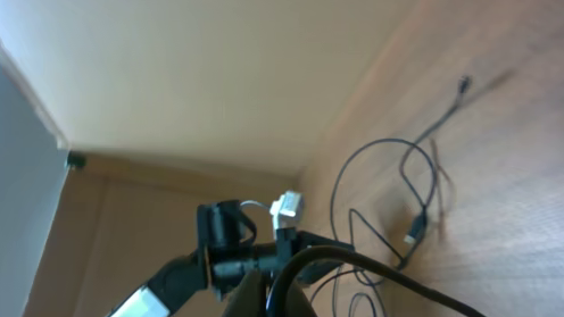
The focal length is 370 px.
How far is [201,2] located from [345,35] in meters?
0.249

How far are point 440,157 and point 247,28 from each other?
402 millimetres

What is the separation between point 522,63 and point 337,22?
13.75 inches

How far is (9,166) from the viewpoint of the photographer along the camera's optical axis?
2.392m

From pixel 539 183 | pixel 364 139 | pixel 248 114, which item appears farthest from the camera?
pixel 248 114

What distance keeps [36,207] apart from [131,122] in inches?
72.05

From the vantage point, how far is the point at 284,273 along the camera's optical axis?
8.7 centimetres

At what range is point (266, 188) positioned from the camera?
125.3 centimetres

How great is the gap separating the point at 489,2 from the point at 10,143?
9.569 ft

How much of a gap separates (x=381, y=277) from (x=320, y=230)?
0.349 metres

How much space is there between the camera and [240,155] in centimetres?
113.9

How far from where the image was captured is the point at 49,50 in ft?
2.481

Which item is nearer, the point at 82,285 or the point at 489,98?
the point at 489,98

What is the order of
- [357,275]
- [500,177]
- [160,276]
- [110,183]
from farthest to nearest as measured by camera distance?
1. [110,183]
2. [357,275]
3. [160,276]
4. [500,177]

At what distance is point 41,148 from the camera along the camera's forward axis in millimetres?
2459

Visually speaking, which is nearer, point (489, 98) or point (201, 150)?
point (489, 98)

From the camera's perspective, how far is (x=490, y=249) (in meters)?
0.320

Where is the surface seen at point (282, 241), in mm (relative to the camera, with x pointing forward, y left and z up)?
(493, 0, -110)

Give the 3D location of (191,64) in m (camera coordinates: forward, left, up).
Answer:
(0.749, 0.186, 0.194)

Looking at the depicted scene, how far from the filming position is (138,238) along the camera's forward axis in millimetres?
1146

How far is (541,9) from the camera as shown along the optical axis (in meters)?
0.302

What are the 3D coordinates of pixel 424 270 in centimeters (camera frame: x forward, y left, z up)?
(41.3, -15.7, -12.4)

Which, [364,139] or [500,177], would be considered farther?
[364,139]
